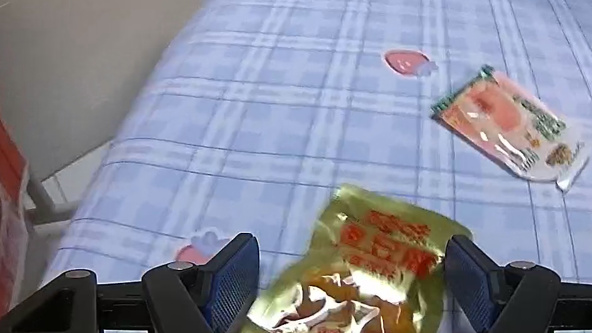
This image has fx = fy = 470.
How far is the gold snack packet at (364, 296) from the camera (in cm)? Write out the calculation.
True span ≈ 5.3 cm
Opposite edges: (285, 269), (439, 323)
Span in the image = sqrt((439 - 285)^2 + (323 - 269)^2) = 163 px
Distance from the camera = focal length * true span / span in the image = 470 * 5.3 / 163 = 15.3 cm
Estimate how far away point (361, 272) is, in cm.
15.1
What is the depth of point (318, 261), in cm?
15.4
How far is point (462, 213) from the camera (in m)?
0.174
